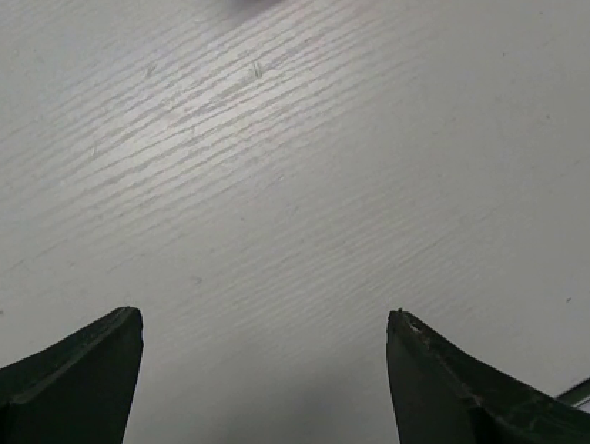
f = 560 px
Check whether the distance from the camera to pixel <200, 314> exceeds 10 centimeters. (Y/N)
Y
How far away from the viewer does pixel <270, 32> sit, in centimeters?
roughly 25.7 centimeters
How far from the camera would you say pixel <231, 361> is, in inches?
roughly 9.9 inches
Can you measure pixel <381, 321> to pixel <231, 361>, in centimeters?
roughly 7.1 centimeters
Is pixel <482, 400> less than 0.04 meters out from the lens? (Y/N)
N
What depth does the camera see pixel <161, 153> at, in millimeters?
roughly 252 millimeters
